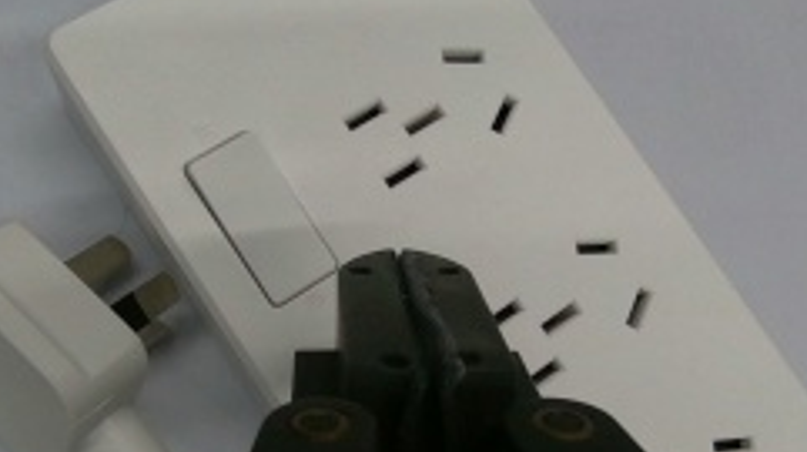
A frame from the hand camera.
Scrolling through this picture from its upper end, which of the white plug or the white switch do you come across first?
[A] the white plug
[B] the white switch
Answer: [B] the white switch
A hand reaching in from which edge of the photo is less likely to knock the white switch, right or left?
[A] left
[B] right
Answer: [B] right
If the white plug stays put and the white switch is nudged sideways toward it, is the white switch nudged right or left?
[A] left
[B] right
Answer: [A] left
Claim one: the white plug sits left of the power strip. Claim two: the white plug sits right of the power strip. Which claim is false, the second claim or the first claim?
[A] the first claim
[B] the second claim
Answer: [B] the second claim
